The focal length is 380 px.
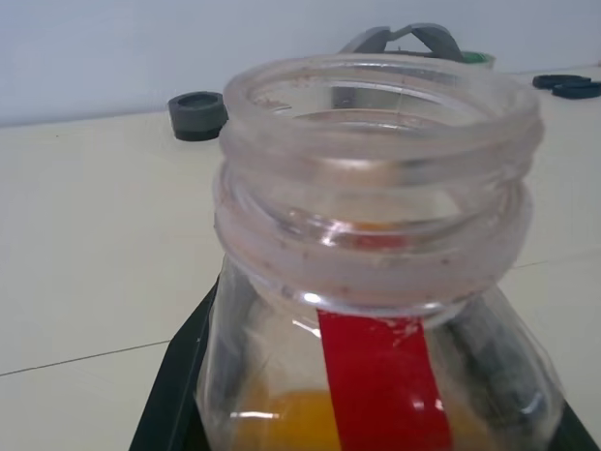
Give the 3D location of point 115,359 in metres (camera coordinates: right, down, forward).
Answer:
(-0.102, 0.074, 0.209)

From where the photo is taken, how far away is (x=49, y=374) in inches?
7.96

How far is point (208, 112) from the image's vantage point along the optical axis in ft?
1.40

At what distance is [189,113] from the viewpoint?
1.391 feet

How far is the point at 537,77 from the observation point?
21.84 inches

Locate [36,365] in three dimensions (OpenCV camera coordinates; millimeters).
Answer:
(-145, 77, 207)

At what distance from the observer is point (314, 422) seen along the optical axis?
6.2 cm

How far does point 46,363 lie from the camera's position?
0.21 meters

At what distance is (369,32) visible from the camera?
18.04 inches

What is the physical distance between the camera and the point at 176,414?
0.200 feet

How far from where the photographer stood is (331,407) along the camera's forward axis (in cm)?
6.3
